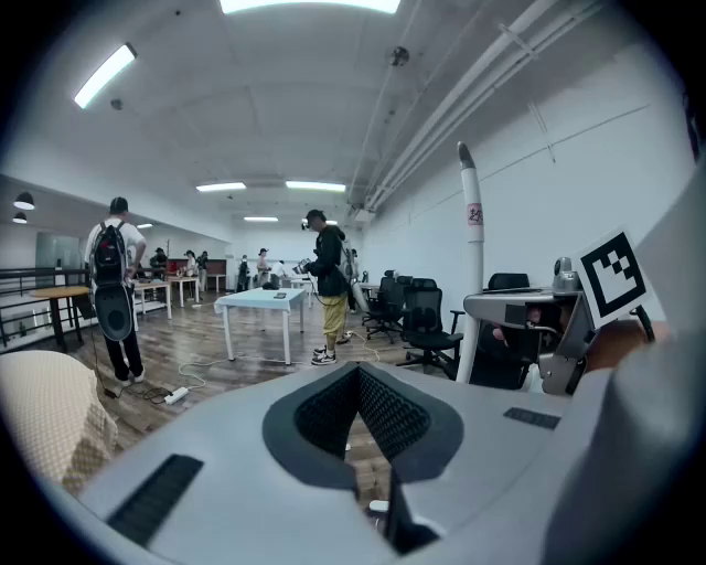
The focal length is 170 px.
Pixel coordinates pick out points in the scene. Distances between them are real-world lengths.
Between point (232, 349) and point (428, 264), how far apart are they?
116.84 inches

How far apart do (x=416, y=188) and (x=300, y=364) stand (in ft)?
11.484

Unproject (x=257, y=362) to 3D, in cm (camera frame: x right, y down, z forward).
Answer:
(-113.3, 95.6, 165.5)

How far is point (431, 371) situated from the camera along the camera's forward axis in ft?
5.419

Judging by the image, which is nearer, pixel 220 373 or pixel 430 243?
pixel 220 373

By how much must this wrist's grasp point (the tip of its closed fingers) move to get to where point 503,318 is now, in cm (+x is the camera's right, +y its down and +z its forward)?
(14.3, -1.4, 2.5)

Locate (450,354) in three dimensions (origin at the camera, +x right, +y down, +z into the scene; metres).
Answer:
(1.234, 0.971, 1.888)

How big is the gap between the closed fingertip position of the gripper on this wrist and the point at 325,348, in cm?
217.4

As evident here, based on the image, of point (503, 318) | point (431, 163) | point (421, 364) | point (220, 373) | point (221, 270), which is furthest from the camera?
point (221, 270)

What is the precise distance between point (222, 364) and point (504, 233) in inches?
130.99

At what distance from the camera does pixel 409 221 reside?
3.145 m

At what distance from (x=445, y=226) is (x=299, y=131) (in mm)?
3037

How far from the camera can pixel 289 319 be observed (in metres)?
3.458

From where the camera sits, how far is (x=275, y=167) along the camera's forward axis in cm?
335.2

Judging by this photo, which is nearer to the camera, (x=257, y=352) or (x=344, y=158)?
(x=257, y=352)

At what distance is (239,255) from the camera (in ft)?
18.206

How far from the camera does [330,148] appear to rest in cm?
286.8

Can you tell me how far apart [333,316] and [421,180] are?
283.1 centimetres

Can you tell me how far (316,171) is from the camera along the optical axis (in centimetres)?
365.1

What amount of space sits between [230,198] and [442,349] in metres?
5.291

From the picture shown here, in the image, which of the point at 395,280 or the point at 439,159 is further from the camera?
the point at 395,280

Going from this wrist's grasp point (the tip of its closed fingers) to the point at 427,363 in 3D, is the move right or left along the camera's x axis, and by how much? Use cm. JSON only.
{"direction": "right", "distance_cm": 80.6}

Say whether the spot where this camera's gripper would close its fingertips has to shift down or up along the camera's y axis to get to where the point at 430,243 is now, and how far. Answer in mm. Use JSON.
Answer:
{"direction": "up", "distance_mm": 645}

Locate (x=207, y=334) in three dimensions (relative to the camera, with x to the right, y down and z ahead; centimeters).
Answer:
(-233.5, 87.0, 206.1)

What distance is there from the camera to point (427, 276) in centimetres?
256.6

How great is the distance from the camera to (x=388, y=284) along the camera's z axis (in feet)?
11.640

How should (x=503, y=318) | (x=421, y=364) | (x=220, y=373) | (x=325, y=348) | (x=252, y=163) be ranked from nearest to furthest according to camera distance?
(x=503, y=318) → (x=220, y=373) → (x=421, y=364) → (x=325, y=348) → (x=252, y=163)
